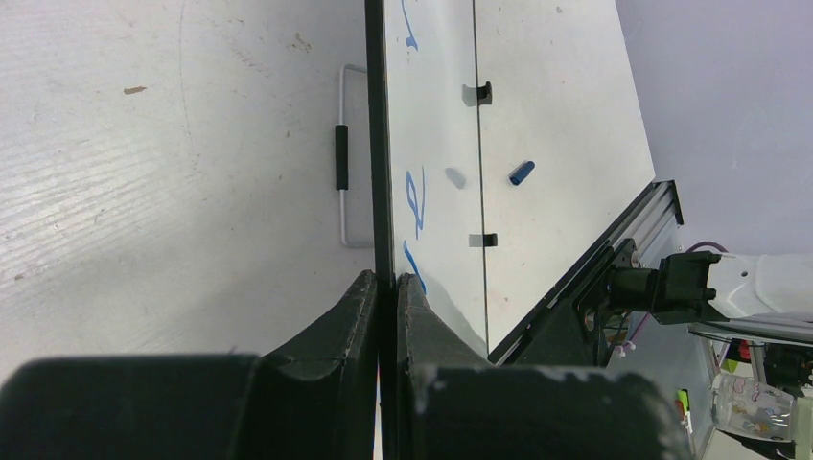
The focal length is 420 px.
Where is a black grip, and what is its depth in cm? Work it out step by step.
Location: (342, 182)
Edges: (341, 124), (342, 189)
Size in the image = √((342 − 341)² + (189 − 124)²) = 65 px
True size ≈ 5.3 cm
Depth = focal length × true size / size in the image = 420 × 5.3 / 65 = 34.2 cm
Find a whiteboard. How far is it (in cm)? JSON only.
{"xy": [428, 26], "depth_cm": 19.2}
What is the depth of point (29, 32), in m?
0.224
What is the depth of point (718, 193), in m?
0.728
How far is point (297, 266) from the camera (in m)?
0.315
